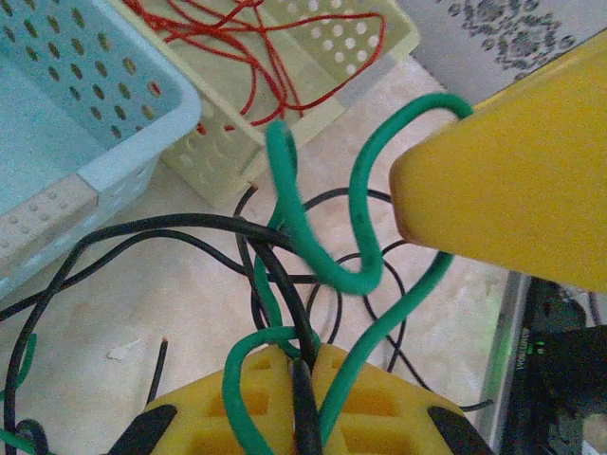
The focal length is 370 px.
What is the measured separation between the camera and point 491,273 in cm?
34.1

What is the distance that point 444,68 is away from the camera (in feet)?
1.627

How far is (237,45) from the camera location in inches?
11.67

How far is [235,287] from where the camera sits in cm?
22.1

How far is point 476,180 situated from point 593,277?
1.8 cm

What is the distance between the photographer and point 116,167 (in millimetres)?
130

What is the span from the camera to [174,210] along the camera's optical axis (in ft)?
0.730

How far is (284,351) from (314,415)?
0.100 feet

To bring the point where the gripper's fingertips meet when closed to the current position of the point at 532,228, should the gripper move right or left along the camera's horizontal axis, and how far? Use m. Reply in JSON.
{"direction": "right", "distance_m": 0.030}

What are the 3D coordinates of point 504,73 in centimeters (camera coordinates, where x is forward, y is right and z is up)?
(46.4, 26.0, 19.8)

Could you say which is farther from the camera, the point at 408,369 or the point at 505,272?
the point at 505,272

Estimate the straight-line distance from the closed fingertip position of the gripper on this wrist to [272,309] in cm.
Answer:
1.6

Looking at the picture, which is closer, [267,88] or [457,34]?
[267,88]

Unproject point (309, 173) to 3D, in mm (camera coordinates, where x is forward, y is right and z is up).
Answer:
(286, 9, 43)

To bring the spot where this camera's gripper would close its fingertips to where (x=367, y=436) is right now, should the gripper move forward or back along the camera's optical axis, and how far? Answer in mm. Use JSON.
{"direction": "back", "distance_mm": 35}

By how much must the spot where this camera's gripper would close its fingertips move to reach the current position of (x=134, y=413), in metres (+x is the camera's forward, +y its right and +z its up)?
(0.079, -0.077, -0.051)

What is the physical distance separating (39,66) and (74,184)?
128mm

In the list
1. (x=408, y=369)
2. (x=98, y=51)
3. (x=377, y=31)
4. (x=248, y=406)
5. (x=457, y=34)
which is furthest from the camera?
(x=457, y=34)

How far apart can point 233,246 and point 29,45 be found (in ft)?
0.497

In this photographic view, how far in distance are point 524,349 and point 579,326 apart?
0.107m

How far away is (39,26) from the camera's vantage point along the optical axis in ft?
0.589

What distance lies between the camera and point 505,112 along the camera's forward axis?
0.049 meters

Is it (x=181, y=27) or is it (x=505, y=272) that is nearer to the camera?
(x=181, y=27)

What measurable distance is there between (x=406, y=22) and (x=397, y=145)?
0.106m

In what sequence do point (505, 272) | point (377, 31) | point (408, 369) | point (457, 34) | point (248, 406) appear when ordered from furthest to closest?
point (457, 34) → point (505, 272) → point (377, 31) → point (408, 369) → point (248, 406)

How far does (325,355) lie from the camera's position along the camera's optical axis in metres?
0.085

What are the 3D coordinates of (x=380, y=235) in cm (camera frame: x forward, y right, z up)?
(29.3, 6.5, -0.4)
